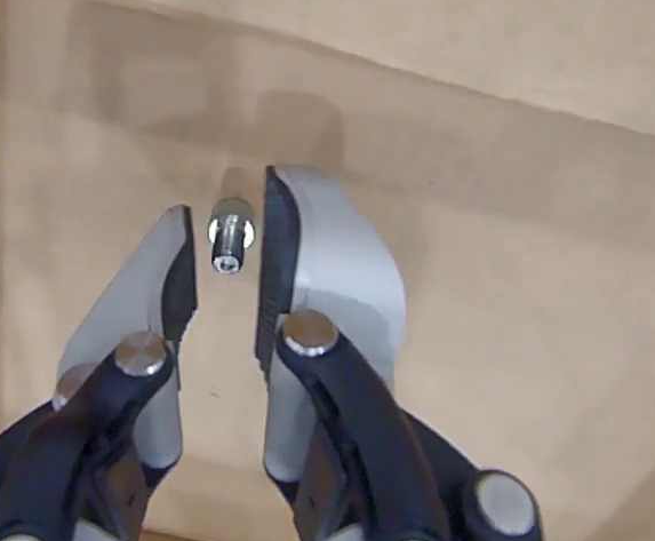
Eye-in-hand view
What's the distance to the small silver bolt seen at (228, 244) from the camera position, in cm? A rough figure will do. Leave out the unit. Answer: 13
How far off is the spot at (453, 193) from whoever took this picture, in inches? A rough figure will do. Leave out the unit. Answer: 6
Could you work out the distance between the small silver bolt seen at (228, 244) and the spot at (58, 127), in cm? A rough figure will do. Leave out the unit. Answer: 5
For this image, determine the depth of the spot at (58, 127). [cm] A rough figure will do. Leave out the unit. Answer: 12
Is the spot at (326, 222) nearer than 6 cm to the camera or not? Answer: no
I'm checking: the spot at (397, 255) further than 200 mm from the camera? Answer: no
